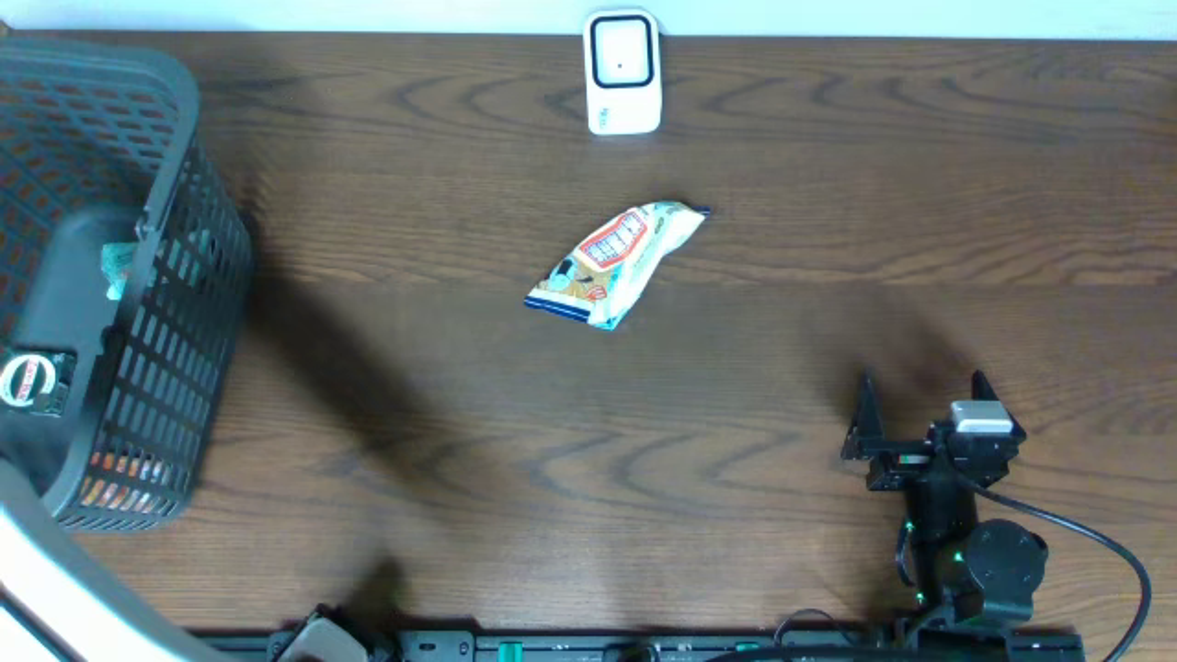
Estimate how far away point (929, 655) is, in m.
0.631
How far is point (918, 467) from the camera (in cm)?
69.0
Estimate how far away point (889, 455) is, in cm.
69.4
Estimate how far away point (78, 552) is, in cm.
42.7
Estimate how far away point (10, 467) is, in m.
0.440
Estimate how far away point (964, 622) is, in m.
0.612
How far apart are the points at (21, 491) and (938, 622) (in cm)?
61.2
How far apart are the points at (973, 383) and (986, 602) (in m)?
0.234
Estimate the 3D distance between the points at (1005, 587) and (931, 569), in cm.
8.7
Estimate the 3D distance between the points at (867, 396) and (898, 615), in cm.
18.5
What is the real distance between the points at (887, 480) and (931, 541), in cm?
6.0
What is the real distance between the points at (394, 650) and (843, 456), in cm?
43.2
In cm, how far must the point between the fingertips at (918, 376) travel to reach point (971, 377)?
4.7
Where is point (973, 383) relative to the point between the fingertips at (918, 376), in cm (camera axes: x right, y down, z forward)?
4.7, 0.6, -0.6
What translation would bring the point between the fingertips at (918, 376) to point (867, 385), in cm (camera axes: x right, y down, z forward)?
-5.2, 0.7, -1.6
